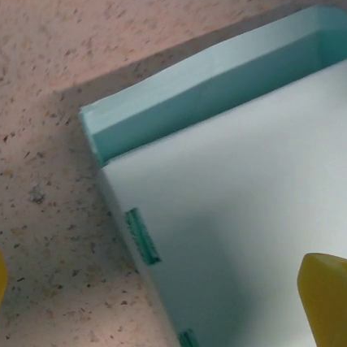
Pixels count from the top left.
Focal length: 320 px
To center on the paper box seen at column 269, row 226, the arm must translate right.
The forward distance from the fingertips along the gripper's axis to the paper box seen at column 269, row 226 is 2.5 centimetres.
